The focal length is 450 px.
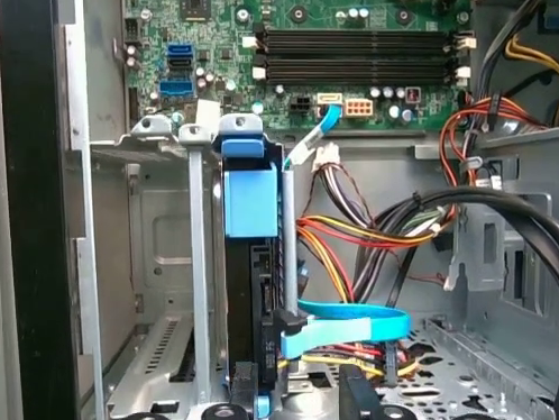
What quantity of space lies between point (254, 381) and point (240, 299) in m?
0.034

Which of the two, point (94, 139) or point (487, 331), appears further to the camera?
point (487, 331)

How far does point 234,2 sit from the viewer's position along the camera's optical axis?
1.036 ft

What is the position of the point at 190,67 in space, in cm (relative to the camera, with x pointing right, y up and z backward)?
(-6.2, 9.9, -31.0)

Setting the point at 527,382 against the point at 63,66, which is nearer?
the point at 63,66

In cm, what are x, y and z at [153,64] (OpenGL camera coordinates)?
(-8.9, 10.3, -31.2)

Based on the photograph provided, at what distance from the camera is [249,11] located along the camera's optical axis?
317mm

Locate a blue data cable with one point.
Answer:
(346, 330)

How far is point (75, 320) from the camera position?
0.540 ft

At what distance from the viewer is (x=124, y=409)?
18.5cm

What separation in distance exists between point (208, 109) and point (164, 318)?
0.511ft

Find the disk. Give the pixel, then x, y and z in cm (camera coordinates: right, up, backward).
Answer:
(250,279), at (-1.2, -2.9, -18.6)

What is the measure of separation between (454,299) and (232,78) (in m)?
0.243

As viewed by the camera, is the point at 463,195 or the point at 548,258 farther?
the point at 463,195

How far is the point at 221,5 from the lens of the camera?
315mm

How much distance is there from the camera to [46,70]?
15.4 cm

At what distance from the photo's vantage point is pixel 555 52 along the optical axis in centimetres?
34.7

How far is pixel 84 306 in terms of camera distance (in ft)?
0.545

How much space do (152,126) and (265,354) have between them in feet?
0.332
